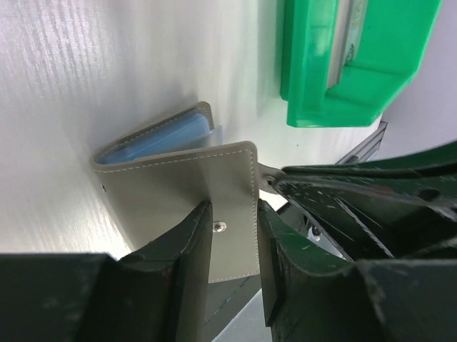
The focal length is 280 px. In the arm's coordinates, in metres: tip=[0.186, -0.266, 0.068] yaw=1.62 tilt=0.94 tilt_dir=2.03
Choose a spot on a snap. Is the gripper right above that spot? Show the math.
Snap: pixel (219, 226)
Spot straight below the gripper: (233, 207)
Error right in the picture ~ -0.005 m
Error up in the picture ~ -0.015 m
Picture right, in the arm's axes = (cos(yaw), sin(yaw)) = (cos(1.62), sin(1.62)) = (-0.049, 0.999)
Picture up, in the arm's axes = (-sin(yaw), cos(yaw)) = (-0.999, -0.049)
Move = error right * picture right + error up * picture up = -0.005 * (-0.049, 0.999) + (-0.015) * (-0.999, -0.049) = (0.015, -0.004) m
New position = tip + move = (0.186, -0.266) + (0.015, -0.004) = (0.201, -0.270) m
Distance to move = sqrt(0.015**2 + (-0.004)**2) = 0.016 m
Lined up (within 0.02 m)? 0.016 < 0.02, so yes
